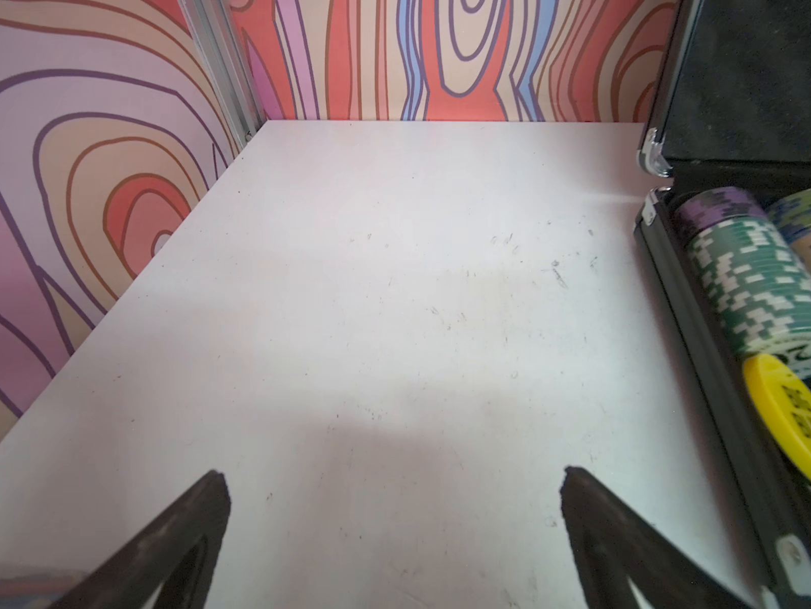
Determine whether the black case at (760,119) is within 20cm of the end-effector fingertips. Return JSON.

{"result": false}

